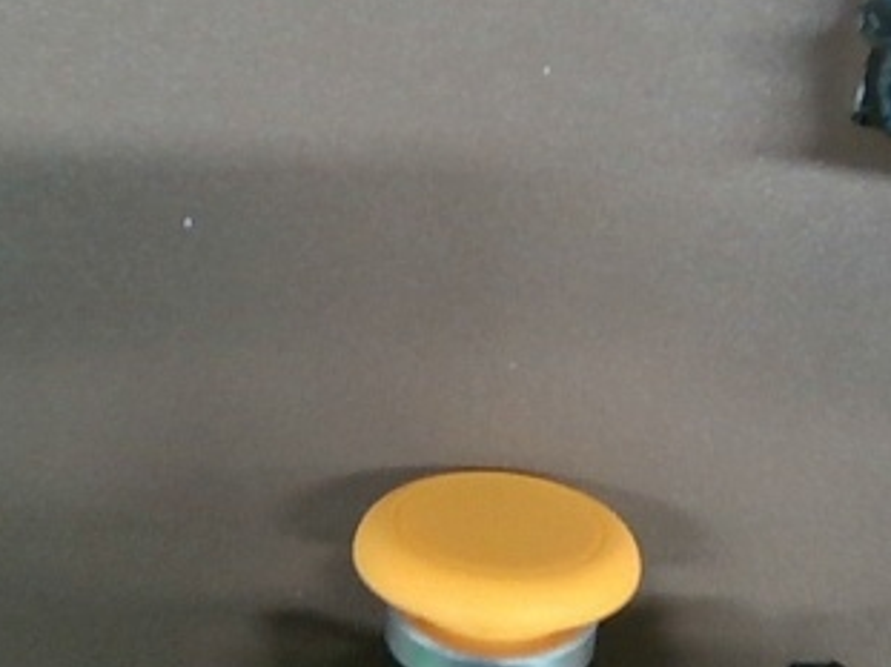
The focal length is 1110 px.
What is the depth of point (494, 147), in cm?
16.3
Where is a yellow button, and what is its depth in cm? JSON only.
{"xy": [502, 562], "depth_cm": 14.5}
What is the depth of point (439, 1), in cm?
16.0
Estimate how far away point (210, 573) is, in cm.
17.3
